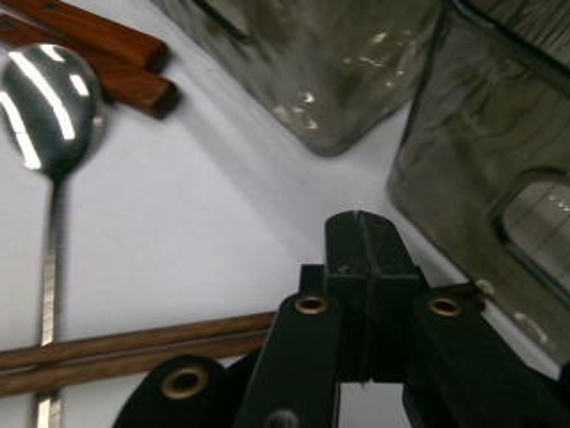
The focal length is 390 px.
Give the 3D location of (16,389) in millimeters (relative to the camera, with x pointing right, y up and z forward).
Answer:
(-70, -46, 106)

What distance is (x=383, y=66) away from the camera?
0.120 metres

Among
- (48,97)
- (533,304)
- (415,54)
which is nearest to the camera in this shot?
(533,304)

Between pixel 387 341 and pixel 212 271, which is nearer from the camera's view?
pixel 387 341

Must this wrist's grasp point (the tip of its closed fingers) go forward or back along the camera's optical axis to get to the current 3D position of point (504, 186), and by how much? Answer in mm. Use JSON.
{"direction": "back", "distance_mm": 30}

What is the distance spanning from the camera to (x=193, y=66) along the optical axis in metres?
0.170

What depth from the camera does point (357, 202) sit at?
135 mm

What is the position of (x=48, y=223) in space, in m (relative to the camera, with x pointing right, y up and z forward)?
(-0.083, -0.003, 0.143)

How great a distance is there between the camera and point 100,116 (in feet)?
0.511

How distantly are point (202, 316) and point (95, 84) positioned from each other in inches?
3.92

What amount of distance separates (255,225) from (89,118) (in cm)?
7.7

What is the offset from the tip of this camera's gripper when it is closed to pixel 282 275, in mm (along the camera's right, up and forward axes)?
(-19, -13, 15)

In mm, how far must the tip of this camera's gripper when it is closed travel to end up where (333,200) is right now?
27

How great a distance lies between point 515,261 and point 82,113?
0.507ft

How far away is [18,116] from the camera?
5.86 inches

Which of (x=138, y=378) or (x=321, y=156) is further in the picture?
(x=321, y=156)

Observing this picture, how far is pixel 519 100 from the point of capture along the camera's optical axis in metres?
0.065

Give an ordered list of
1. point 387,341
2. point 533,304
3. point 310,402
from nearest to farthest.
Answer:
point 310,402
point 387,341
point 533,304

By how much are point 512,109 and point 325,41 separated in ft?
0.168

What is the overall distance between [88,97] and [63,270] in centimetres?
6.6

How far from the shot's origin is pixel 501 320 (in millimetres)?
113

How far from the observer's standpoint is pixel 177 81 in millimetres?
167

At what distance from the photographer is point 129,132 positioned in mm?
158

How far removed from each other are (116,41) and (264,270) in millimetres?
115

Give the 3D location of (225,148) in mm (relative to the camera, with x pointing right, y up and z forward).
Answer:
(-22, 25, 150)

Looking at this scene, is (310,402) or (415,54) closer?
(310,402)

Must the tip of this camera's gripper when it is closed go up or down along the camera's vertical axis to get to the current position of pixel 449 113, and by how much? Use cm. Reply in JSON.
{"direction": "up", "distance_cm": 2.9}
